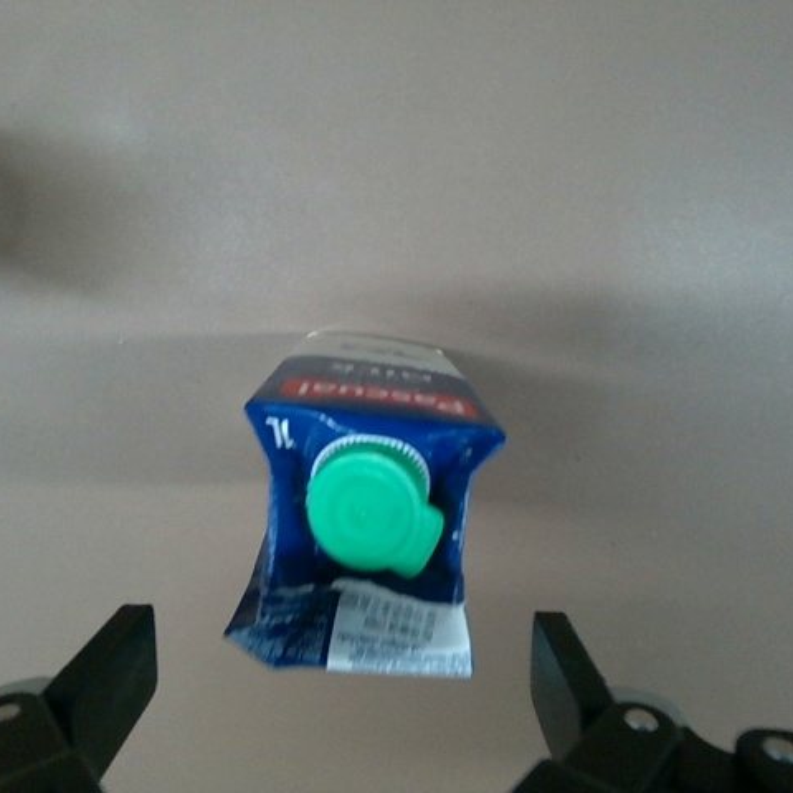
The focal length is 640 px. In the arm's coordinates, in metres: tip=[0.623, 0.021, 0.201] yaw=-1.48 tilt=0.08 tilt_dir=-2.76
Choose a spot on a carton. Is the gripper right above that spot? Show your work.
Carton: at (364, 496)
Where the gripper would land: (345, 635)
Gap right in the picture ≈ 0.007 m
Gap up in the picture ≈ 0.040 m
Picture right, in the arm's axes = (cos(yaw), sin(yaw)) = (cos(-1.48), sin(-1.48)) = (0.091, -0.996)
Picture up, in the arm's axes = (-sin(yaw), cos(yaw)) = (0.996, 0.091)
Move = gap right × picture right + gap up × picture up = 0.007 × (0.091, -0.996) + 0.040 × (0.996, 0.091) = (0.040, -0.003) m
Target = tip + move = (0.623, 0.021) + (0.040, -0.003) = (0.663, 0.018) m
Length of the move = √(0.040² + (-0.003)²) = 0.040 m
Lined up (within 0.02 m)? 0.040 ≥ 0.02, so no
